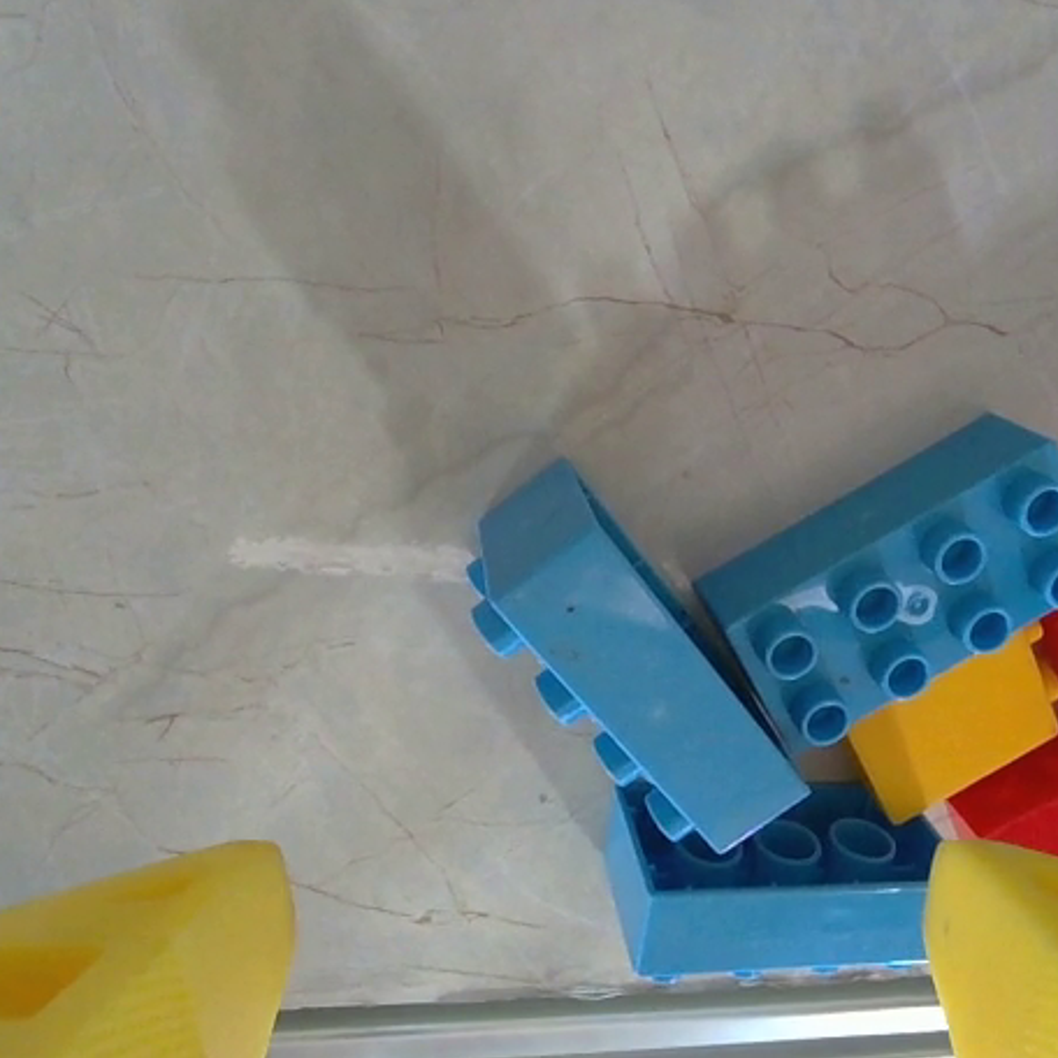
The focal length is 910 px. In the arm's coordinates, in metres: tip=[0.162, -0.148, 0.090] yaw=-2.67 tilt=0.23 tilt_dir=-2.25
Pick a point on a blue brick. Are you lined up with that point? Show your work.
Blue brick: at (571, 590)
Spot straight below the gripper: (541, 681)
Gap right in the picture ~ 0.005 m
Gap up in the picture ~ 0.014 m
Picture right, in the arm's axes = (cos(yaw), sin(yaw)) = (cos(-2.67), sin(-2.67)) = (-0.891, -0.454)
Picture up, in the arm's axes = (-sin(yaw), cos(yaw)) = (0.454, -0.891)
Move = gap right * picture right + gap up * picture up = 0.005 * (-0.891, -0.454) + 0.014 * (0.454, -0.891) = (0.002, -0.015) m
Target = tip + move = (0.162, -0.148) + (0.002, -0.015) = (0.164, -0.163) m
Distance to move = sqrt(0.002**2 + (-0.015)**2) = 0.015 m
Lined up (within 0.02 m)? 0.015 < 0.02, so yes
